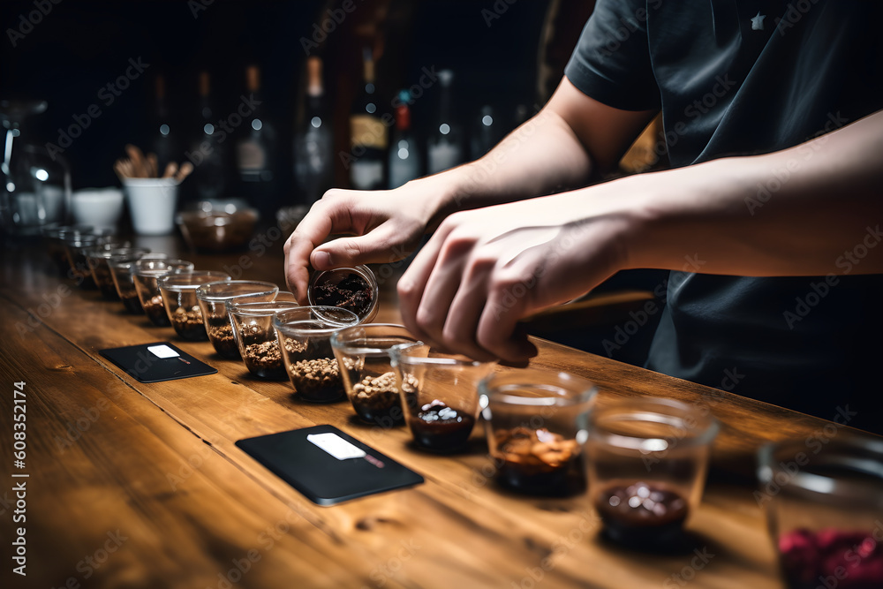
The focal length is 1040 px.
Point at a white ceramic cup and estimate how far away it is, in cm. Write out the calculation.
Position in the image: (152, 204)
Edges: (146, 177), (158, 234)
Size in the image = sqrt((158 - 146)^2 + (234 - 177)^2) = 58 px
Actual size: about 9.4 cm
Depth = focal length * actual size / size in the image = 1040 * 9.4 / 58 = 168.6 cm
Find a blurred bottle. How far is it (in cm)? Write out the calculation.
Position in the image: (255, 148)
Edges: (250, 65), (262, 214)
Size in the image = sqrt((262 - 250)^2 + (214 - 65)^2) = 149 px
Actual size: about 27.9 cm
Depth = focal length * actual size / size in the image = 1040 * 27.9 / 149 = 194.7 cm
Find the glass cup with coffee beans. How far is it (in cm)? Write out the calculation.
Position in the image: (313, 350)
Edges: (308, 306), (317, 402)
Size in the image = sqrt((317 - 308)^2 + (402 - 306)^2) = 96 px
Actual size: about 8.2 cm
Depth = focal length * actual size / size in the image = 1040 * 8.2 / 96 = 88.8 cm
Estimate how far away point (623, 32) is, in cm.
105.8
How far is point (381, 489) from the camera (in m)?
0.752
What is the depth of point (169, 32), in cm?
198.2
